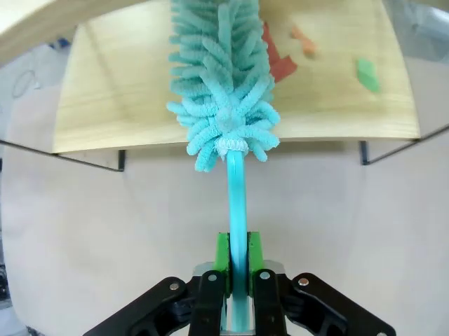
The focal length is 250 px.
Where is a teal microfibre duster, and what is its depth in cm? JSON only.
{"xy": [225, 82], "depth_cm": 13.4}
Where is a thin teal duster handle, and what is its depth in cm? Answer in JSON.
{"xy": [234, 157], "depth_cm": 13.6}
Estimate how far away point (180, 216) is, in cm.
38.8
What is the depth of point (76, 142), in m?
0.25
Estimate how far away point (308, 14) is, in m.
0.22
